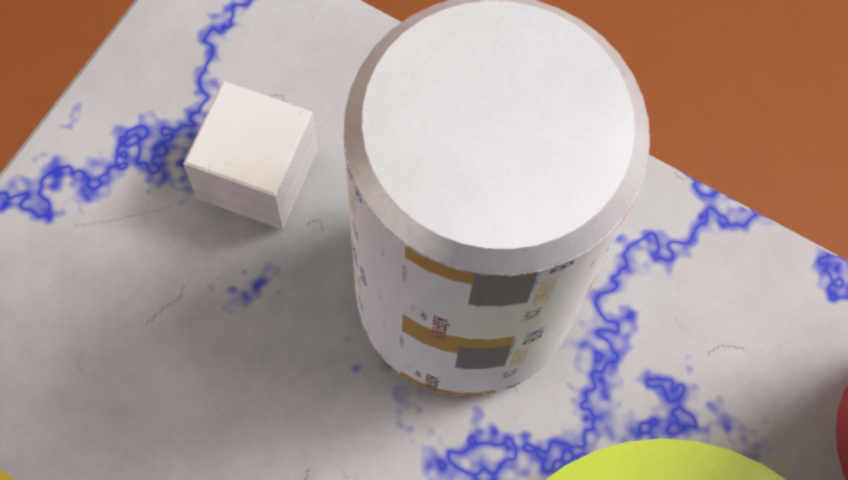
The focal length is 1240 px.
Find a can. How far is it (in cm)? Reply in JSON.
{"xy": [486, 186], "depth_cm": 25.9}
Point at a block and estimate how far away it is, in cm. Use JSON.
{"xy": [252, 154], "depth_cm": 36.1}
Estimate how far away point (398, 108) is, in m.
0.26
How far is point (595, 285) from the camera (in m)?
0.38
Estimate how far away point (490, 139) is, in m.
0.26
